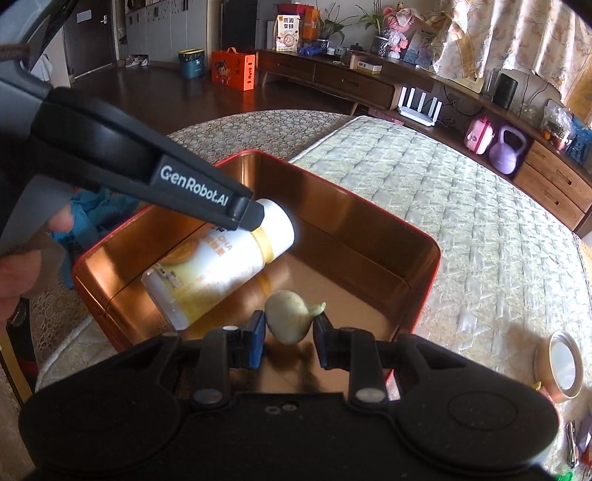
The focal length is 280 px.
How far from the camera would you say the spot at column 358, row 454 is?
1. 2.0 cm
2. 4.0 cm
2
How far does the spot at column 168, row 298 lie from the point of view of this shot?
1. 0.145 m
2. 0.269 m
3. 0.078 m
1
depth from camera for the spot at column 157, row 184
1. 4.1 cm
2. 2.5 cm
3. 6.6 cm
3
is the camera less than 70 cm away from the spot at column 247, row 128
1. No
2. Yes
2
